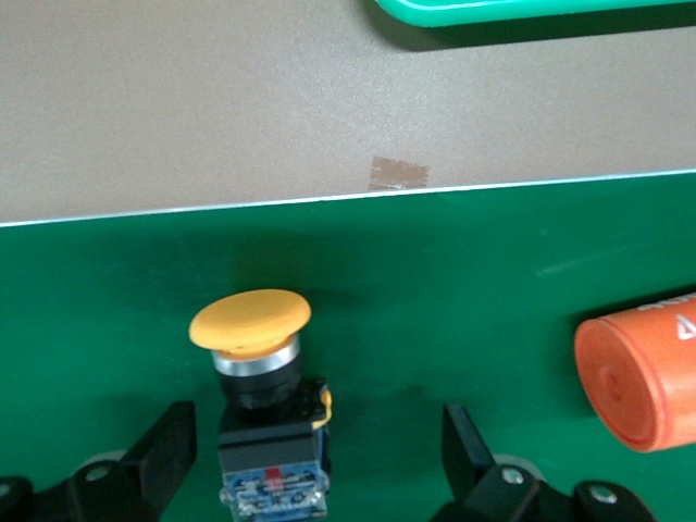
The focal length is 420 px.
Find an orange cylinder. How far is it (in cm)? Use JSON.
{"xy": [642, 381], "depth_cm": 13.5}
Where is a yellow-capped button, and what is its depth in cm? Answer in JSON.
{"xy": [251, 326], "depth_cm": 14.0}
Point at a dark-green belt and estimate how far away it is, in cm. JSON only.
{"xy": [457, 283], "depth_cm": 15.5}
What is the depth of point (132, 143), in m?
0.210
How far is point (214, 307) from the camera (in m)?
0.149
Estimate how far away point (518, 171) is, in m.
0.219
